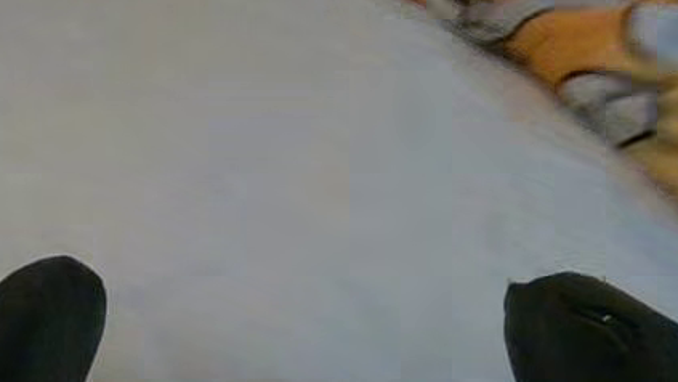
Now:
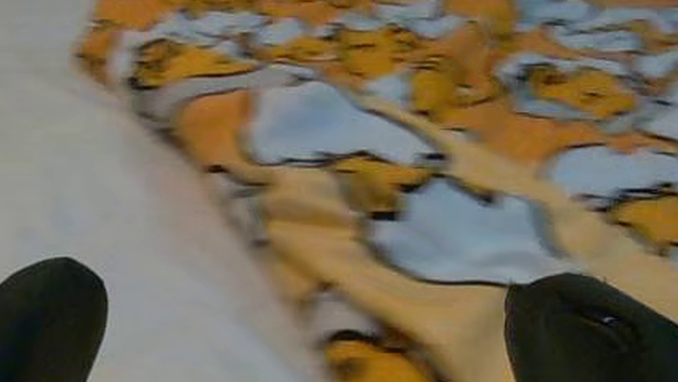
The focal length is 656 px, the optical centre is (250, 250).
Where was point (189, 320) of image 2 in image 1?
[586, 197]
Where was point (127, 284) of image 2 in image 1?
[514, 162]
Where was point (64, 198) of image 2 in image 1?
[419, 88]
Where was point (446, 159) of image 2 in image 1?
out of view
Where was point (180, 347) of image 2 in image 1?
[587, 216]
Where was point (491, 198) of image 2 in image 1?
out of view
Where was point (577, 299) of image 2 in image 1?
on the gripper
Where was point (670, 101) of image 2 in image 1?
out of view
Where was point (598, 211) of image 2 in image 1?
out of view
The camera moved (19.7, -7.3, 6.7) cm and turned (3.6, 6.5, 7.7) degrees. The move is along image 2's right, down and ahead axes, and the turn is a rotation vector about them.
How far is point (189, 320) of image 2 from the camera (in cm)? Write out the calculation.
Same point in image 1: (586, 197)
Lens distortion: small
Without the rotation = (586, 197) rotated by (-3.6, -6.5, -7.7) degrees = (489, 203)
Shift in x = 489 − 189 = 300 px
Pixels from centre = 489 − 250 = 239 px
Depth = (focal length × move right − pixels from centre × move ahead) ÷ shift = (656 × 19.7 − 239 × 6.7) ÷ 300 = (12923.2 − 1601.3) ÷ 300 = 11321.9 ÷ 300 = 37.7 cm
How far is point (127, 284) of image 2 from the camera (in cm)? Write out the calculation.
Same point in image 1: (514, 162)
Lens distortion: small
Without the rotation = (514, 162) rotated by (-3.6, -6.5, -7.7) degrees = (419, 178)
Shift in x = 419 − 127 = 292 px
Pixels from centre = 419 − 250 = 169 px
Depth = (focal length × move right − pixels from centre × move ahead) ÷ shift = (656 × 19.7 − 169 × 6.7) ÷ 292 = (12923.2 − 1132.3) ÷ 292 = 11790.9 ÷ 292 = 40.4 cm
